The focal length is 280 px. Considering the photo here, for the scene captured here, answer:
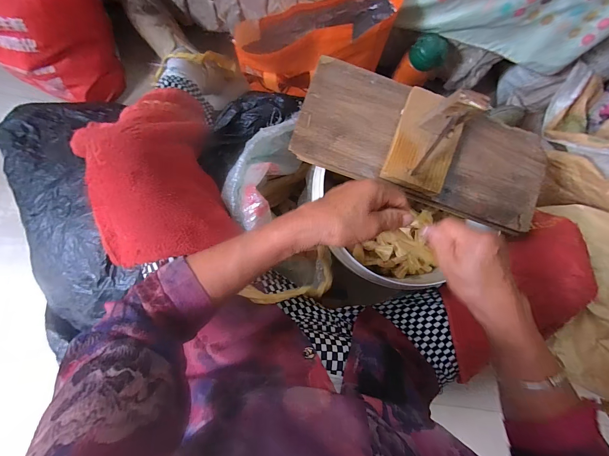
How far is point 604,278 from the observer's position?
51.3cm

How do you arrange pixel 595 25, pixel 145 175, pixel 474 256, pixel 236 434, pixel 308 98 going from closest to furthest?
pixel 236 434
pixel 474 256
pixel 145 175
pixel 308 98
pixel 595 25

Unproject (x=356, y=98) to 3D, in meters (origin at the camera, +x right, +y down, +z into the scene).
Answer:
(0.079, -0.199, 0.429)

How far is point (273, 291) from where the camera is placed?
45.8 cm

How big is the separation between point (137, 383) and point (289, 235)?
16.4 centimetres

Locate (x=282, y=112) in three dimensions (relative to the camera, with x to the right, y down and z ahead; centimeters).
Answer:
(-3.9, -20.5, 49.9)

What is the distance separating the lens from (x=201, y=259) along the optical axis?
0.905 feet

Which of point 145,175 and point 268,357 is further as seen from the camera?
point 145,175

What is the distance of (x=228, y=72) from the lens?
70.7cm

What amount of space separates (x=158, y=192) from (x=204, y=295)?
0.624 ft

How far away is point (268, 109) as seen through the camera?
1.602 ft

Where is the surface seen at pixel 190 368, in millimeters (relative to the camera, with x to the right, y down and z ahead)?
(-159, 197, 391)

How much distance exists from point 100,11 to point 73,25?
74 mm

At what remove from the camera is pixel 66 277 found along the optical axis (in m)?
0.494

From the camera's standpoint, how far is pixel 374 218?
0.278 metres

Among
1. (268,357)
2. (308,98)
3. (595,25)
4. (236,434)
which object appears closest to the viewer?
(236,434)

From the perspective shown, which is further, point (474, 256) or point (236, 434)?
point (474, 256)

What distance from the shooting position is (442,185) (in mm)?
409

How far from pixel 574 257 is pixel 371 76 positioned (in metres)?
0.419

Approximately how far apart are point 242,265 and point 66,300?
1.513 ft

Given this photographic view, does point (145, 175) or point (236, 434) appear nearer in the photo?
point (236, 434)

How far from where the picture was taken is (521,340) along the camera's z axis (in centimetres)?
28.0

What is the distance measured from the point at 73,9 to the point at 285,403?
2.637 feet
